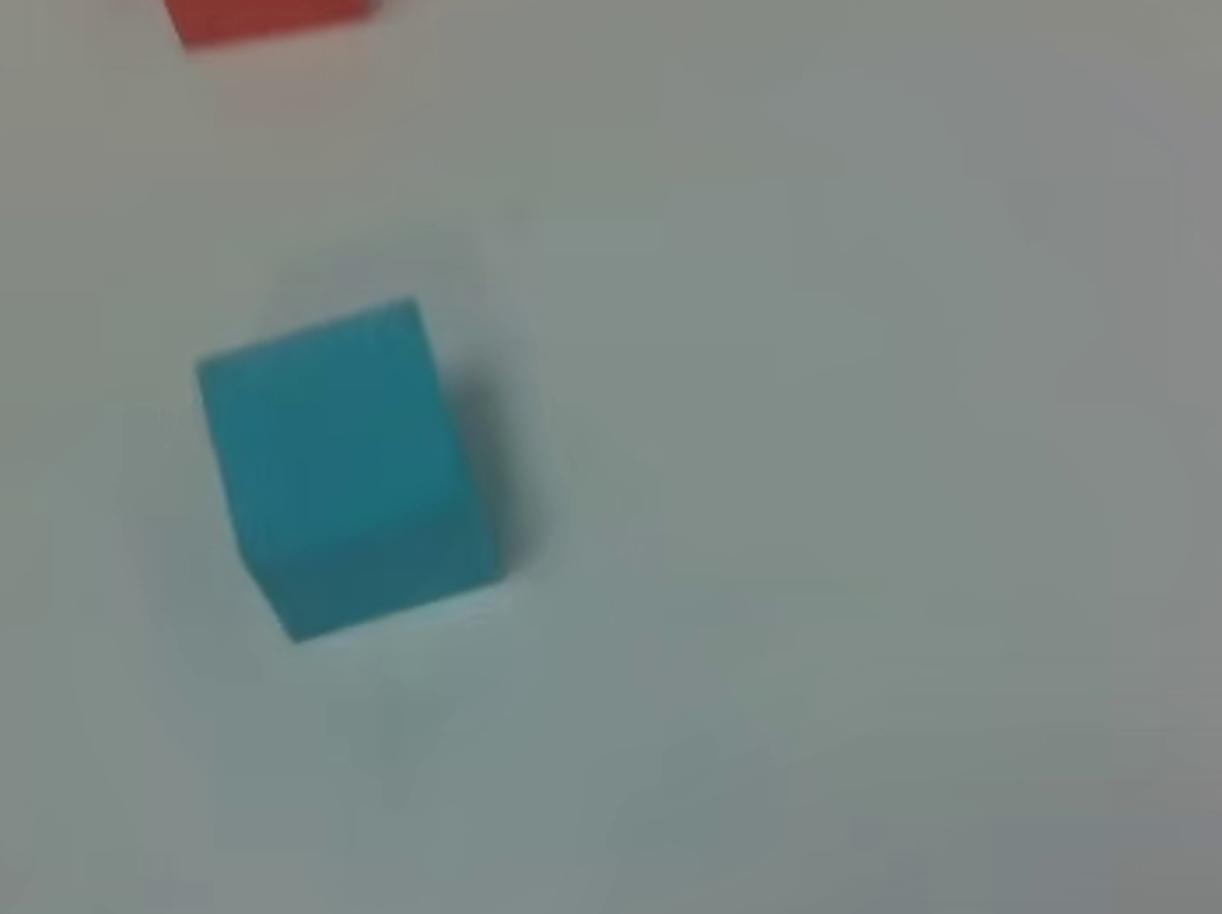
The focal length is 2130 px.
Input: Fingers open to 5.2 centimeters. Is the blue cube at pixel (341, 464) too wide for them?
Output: No
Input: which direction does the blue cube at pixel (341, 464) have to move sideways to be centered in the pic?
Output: Right
